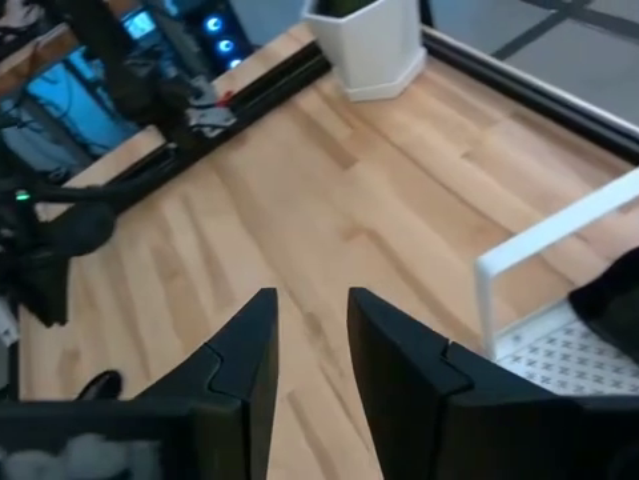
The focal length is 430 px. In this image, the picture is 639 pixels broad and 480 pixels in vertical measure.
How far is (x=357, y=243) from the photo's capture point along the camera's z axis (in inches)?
19.56

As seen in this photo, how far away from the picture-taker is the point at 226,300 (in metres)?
0.51

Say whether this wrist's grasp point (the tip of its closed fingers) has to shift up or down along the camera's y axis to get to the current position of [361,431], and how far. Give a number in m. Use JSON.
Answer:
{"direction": "down", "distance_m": 0.149}

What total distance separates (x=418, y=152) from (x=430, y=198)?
0.242 feet

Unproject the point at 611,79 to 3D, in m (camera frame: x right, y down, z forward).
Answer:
(1.010, -0.557, 1.586)

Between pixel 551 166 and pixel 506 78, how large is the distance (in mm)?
142

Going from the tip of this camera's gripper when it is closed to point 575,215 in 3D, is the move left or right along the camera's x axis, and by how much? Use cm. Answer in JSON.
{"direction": "right", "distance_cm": 14.7}

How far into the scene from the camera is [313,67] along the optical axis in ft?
2.30

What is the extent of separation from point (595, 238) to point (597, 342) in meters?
0.10

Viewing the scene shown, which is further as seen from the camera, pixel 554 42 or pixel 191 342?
pixel 554 42

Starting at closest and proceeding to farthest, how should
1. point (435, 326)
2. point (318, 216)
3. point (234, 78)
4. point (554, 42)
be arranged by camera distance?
point (435, 326), point (318, 216), point (234, 78), point (554, 42)

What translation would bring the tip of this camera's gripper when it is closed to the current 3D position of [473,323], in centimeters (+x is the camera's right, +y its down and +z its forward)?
(13.8, 5.7, 29.7)

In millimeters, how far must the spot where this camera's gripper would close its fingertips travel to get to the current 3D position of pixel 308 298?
371

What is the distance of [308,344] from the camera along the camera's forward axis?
44.7 cm

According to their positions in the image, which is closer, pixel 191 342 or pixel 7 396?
pixel 191 342

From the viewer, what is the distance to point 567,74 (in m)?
1.67

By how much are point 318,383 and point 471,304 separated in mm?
162

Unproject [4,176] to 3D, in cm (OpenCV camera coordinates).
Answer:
(-28.1, -5.6, 36.1)

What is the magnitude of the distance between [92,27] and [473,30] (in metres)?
1.89

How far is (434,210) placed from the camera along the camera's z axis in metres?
0.49

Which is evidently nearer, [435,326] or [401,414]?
[401,414]

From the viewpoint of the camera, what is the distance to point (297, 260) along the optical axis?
1.677 ft

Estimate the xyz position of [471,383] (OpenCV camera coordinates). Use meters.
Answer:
(0.021, 0.020, 0.064)

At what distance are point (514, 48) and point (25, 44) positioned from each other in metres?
1.85

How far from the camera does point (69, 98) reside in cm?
174.5

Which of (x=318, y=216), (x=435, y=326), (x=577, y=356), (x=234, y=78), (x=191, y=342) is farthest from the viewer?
(x=234, y=78)

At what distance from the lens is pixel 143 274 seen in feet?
1.92
